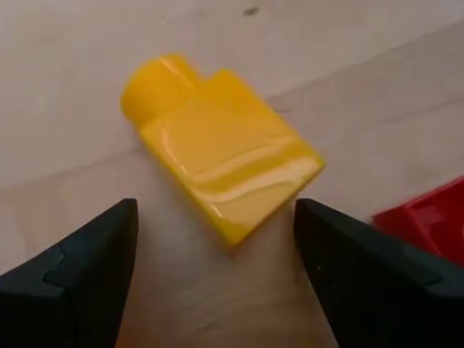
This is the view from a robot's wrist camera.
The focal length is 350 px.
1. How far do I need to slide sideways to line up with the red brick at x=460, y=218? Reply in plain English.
It comes to 65 millimetres right.
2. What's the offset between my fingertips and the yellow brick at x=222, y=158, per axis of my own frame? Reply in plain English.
The yellow brick at x=222, y=158 is 0 millimetres right, 25 millimetres up and 16 millimetres back.
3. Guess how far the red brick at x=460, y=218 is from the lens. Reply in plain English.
Looks like 93 millimetres.
